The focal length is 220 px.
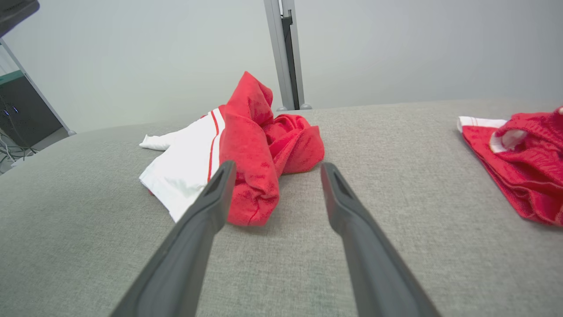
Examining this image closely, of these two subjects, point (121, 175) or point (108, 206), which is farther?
point (121, 175)

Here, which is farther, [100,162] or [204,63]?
[204,63]

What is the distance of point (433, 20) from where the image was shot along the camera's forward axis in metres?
0.498

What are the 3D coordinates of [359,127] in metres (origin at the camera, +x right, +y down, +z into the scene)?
(0.107, -0.038, 0.296)

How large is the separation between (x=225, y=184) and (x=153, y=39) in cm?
73.9

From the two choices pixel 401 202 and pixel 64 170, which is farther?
pixel 64 170

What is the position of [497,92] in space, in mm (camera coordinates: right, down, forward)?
(572, -165, 549)

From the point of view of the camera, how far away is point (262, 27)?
572mm

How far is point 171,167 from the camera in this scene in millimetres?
232

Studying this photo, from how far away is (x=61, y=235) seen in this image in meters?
0.217

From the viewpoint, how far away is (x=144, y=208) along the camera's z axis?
0.227 meters

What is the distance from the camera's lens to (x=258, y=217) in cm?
15.6

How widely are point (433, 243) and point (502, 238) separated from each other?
0.158ft

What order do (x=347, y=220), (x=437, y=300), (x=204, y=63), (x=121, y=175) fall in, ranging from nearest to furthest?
(x=347, y=220)
(x=437, y=300)
(x=121, y=175)
(x=204, y=63)

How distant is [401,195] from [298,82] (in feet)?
1.723

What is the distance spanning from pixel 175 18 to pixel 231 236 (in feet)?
2.153

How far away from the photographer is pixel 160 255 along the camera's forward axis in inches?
2.37

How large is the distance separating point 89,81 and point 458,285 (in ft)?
3.539

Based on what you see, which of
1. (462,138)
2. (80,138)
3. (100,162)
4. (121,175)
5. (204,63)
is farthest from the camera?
(204,63)

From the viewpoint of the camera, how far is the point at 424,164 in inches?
8.40

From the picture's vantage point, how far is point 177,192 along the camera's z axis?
0.212 meters

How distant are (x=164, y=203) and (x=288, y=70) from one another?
53.5 cm

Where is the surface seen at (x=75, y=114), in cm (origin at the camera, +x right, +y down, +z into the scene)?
(-85.6, -16.9, 87.0)
